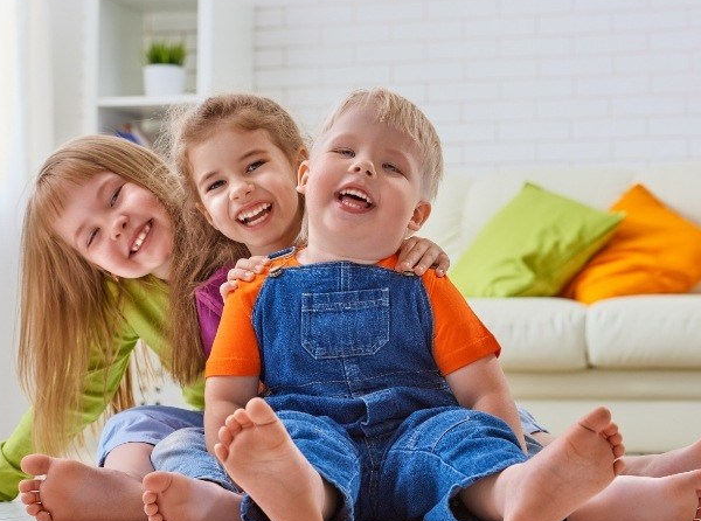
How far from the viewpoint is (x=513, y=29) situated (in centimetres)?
538

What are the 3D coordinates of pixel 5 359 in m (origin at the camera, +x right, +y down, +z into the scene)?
(-1.28, 0.37, 4.61)

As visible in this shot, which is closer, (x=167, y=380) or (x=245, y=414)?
(x=245, y=414)

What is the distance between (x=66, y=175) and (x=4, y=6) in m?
2.80

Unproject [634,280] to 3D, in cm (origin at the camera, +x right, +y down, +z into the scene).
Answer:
(94, 7, 406)

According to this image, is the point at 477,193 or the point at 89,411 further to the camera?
the point at 477,193

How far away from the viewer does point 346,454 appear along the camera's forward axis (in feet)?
5.52

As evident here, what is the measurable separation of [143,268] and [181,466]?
512mm

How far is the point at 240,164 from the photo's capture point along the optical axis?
2.14 meters

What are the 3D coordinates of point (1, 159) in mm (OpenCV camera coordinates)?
(-1325, -384, 4707)

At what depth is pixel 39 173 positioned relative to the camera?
2306 millimetres

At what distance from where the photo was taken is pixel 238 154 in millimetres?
2138

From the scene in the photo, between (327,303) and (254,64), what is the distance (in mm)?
4002

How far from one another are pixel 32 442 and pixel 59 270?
328 mm

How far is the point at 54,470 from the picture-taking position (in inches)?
67.6

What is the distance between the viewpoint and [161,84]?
17.6 ft

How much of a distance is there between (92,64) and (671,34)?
98.0 inches

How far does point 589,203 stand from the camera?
4476mm

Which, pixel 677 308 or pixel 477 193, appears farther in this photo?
pixel 477 193

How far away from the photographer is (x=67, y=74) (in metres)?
5.74

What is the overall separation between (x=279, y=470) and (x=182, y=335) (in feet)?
2.39

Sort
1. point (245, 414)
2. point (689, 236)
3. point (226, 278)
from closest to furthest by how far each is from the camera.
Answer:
point (245, 414) < point (226, 278) < point (689, 236)

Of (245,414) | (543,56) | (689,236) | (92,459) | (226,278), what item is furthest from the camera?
(543,56)
